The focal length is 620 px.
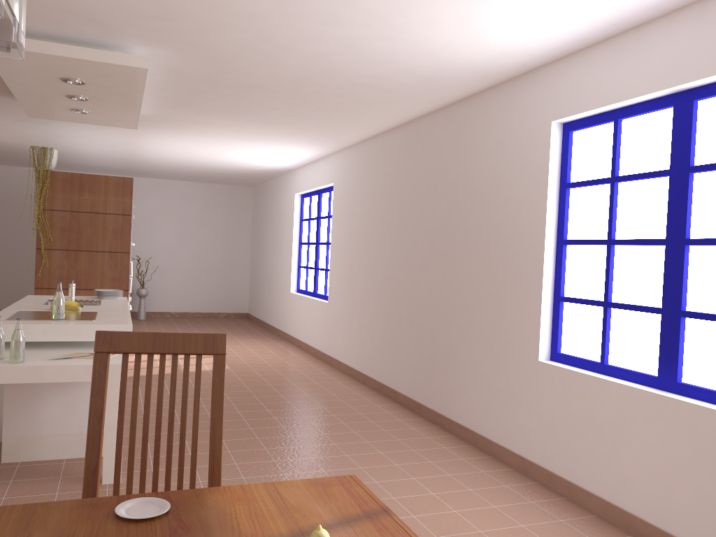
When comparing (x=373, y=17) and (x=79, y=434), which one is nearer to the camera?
(x=373, y=17)

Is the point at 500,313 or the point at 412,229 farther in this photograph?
the point at 412,229

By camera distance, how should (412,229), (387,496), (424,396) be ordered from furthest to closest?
(412,229) > (424,396) > (387,496)

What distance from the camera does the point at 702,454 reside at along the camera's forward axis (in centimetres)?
267

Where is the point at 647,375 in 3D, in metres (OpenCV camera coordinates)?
(1.43, 0.53, 3.07)

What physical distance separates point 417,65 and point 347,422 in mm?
2653

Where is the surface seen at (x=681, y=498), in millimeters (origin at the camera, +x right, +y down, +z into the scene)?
(1441, 1023, 2762)

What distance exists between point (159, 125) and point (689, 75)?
4.93 m

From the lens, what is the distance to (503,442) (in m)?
4.02

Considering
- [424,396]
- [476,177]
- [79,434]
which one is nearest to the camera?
[79,434]

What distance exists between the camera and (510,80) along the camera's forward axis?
4.10m

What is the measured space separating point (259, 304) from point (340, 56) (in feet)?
24.8

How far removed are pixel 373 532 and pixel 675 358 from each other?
2.24 meters

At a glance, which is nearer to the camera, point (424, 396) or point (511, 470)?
point (511, 470)

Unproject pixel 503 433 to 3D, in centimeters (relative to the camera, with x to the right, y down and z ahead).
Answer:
(95, 107, 402)

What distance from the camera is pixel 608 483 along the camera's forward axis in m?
3.17

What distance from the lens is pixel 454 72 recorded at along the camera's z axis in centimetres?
400

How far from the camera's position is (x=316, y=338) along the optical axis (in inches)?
307

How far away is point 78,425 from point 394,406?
2.60 m

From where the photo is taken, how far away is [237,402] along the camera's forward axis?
5.24 m

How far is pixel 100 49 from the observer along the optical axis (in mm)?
3841

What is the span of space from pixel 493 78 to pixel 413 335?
87.3 inches

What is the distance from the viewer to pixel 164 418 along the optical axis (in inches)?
183
